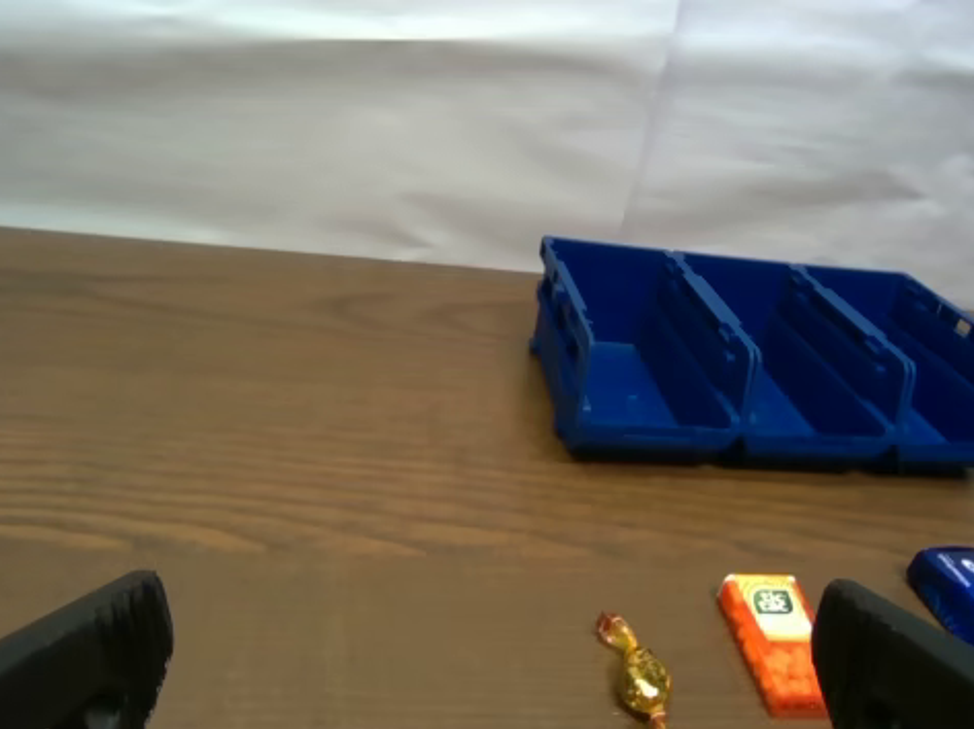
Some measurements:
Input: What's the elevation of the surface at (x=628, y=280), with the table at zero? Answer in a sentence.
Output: It's 0.058m up.
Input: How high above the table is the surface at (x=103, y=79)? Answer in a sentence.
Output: Its height is 0.128m.
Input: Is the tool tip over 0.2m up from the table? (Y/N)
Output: N
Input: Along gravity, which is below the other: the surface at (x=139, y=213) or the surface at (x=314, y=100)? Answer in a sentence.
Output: It's the surface at (x=139, y=213).
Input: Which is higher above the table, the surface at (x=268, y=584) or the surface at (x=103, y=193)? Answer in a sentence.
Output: It's the surface at (x=103, y=193).
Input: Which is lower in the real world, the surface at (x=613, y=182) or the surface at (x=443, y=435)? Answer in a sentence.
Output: It's the surface at (x=443, y=435).
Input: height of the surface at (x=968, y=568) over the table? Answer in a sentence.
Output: Its height is 0.024m.
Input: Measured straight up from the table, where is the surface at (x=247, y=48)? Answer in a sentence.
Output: It's 0.161m up.
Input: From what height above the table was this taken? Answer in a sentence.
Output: The camera is at 0.247m.
